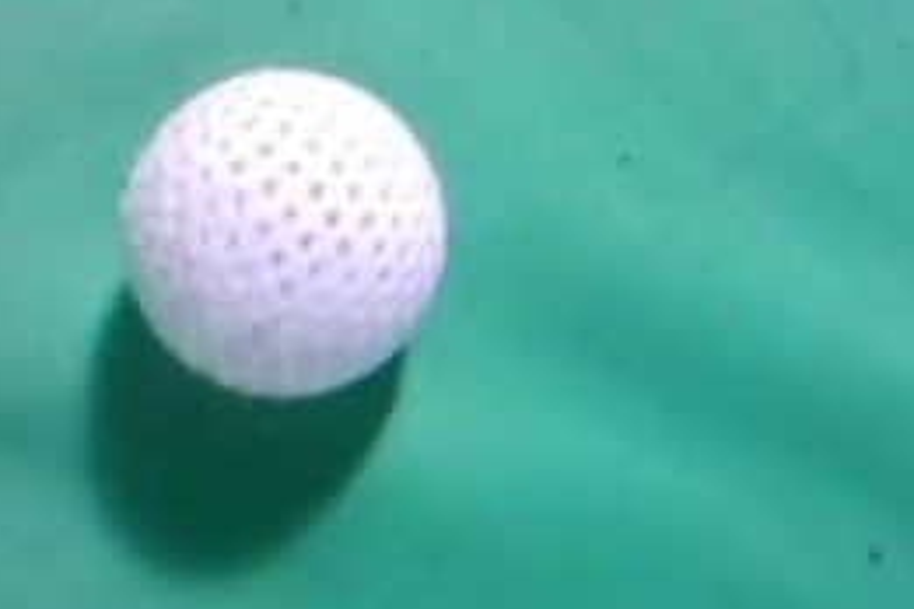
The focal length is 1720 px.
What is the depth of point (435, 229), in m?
0.211
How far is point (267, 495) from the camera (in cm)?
23.3
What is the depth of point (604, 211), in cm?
23.6
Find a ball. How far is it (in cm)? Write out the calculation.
Pixel: (281, 232)
Edge pixels: (211, 85), (357, 376)
Size in the image = √((357 − 211)² + (376 − 85)²) = 326 px
Physical size ≈ 3.9 cm
Distance from the camera = focal length × physical size ÷ size in the image = 1720 × 3.9 ÷ 326 = 20.6 cm
